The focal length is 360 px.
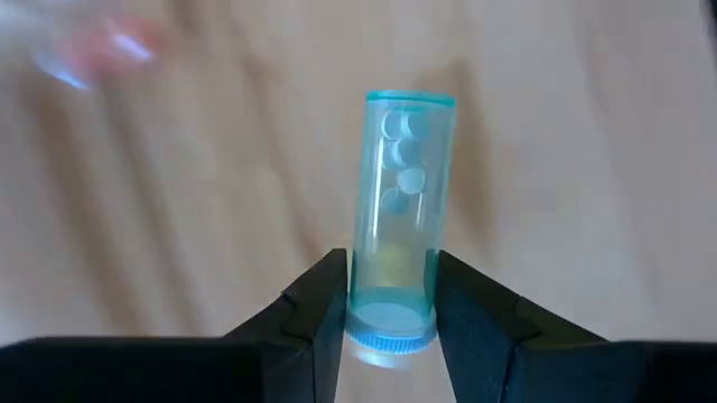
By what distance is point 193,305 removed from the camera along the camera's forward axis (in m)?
0.25

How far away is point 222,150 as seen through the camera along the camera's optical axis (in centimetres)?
22.6

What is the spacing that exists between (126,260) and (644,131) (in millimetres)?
325

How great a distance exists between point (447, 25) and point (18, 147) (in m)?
0.31

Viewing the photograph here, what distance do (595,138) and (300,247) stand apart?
0.17 meters

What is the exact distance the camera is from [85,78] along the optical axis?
24.0 cm

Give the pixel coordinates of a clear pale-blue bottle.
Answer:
(398, 190)

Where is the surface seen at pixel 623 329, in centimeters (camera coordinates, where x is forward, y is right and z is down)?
(19.1, 14.0, 6.7)

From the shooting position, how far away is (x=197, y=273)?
244 millimetres

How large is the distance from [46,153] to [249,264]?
172mm

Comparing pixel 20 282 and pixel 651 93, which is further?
pixel 20 282

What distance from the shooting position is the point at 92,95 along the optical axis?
0.24 m

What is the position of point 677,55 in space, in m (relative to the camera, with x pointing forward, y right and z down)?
(0.168, 0.148, -0.070)

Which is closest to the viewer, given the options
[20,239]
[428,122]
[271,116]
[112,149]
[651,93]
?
[428,122]

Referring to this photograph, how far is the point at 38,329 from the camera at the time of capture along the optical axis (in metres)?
0.28

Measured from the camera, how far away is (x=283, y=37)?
207 mm

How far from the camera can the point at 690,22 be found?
165 millimetres

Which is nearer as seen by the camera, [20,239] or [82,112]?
[82,112]
